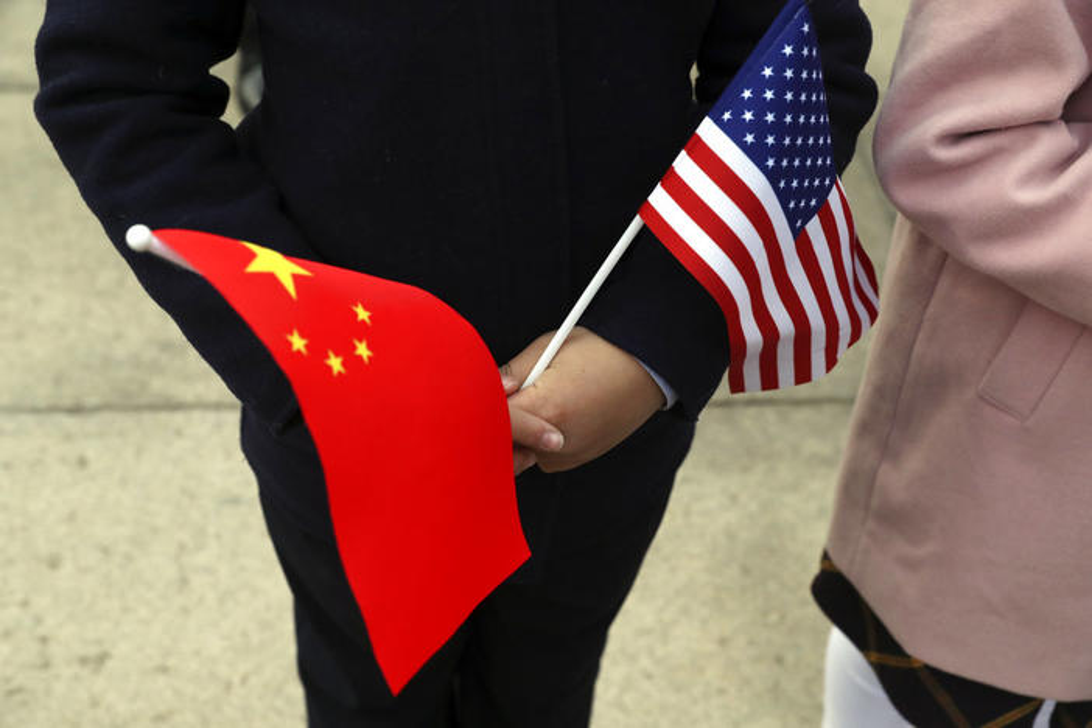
1. gripper aperture needed for the white flagpole at x=584, y=302 in cm? Use a full sentence.
Edge to edge, the white flagpole at x=584, y=302 spans 0.5 cm.
2. Along the viewing direction, how far away is the red flag with yellow star at x=388, y=436 in cm? Use a full sentence.
The red flag with yellow star at x=388, y=436 appears at a camera distance of 82.7 cm.
3. Any idea how far the red flag with yellow star at x=388, y=436 is from the coat cuff at x=663, y=322 in cm? Use a full sentence.
A straight line from the red flag with yellow star at x=388, y=436 to the coat cuff at x=663, y=322 would be 17.5 cm long.
